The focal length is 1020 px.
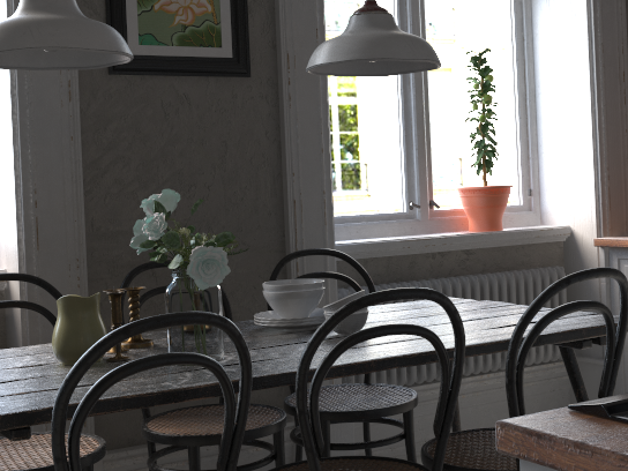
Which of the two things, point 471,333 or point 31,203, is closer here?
point 471,333

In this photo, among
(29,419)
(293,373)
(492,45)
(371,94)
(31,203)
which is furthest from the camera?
(492,45)

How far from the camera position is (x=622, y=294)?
8.03 feet

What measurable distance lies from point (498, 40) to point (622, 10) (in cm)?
478

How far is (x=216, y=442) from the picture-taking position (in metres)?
2.92

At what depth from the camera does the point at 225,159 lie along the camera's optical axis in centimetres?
364

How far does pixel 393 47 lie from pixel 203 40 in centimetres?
111

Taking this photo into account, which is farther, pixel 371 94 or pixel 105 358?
pixel 371 94

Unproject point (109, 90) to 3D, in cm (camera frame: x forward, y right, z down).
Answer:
(343, -68, -49)

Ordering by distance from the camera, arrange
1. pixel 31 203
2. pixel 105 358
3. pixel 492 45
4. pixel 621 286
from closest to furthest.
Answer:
1. pixel 621 286
2. pixel 105 358
3. pixel 31 203
4. pixel 492 45

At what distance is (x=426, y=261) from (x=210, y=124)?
4.00ft

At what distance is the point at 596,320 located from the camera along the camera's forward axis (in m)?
2.82

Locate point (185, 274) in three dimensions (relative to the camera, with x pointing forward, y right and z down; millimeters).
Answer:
(2394, -298, 89)

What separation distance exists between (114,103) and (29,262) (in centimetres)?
60

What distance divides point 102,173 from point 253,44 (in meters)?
0.73

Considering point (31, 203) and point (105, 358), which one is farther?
point (31, 203)

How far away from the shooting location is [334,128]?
8.41 metres

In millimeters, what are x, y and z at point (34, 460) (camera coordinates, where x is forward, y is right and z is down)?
(2782, -744, 596)

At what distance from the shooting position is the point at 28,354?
271cm

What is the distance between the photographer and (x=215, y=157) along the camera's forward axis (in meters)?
3.62

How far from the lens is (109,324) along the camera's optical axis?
345 centimetres

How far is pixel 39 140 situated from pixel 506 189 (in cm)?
209

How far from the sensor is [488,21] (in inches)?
362
